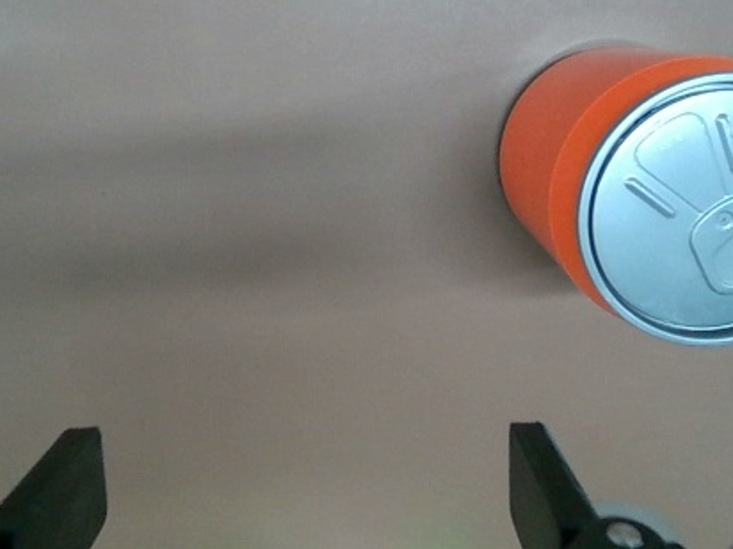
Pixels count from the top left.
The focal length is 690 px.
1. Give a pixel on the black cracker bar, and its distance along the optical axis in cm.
I can't see the black cracker bar here.
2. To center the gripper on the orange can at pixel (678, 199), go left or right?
right
